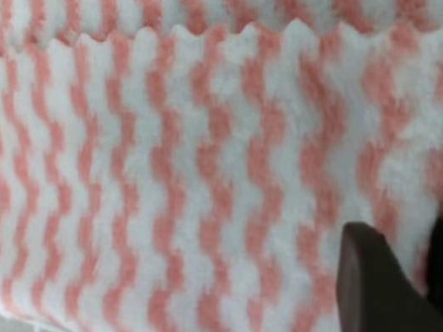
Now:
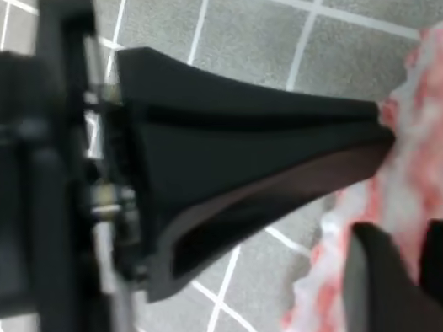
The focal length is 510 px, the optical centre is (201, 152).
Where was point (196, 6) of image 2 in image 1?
out of view
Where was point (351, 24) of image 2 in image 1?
out of view
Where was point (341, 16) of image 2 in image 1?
out of view
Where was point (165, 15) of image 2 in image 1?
out of view
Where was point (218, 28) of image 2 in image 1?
out of view
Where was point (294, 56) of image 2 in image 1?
out of view
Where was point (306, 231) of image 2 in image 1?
out of view
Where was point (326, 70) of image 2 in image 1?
out of view
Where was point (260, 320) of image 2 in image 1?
out of view
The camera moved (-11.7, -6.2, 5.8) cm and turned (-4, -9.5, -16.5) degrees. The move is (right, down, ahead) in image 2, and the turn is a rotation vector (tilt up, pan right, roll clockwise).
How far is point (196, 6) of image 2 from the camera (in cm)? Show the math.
Match in image 1: out of view, so can't triangulate
Depth by eye ≈ 20.4 cm
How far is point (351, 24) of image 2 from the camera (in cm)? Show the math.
Match in image 1: out of view, so can't triangulate
Depth by eye ≈ 16.2 cm
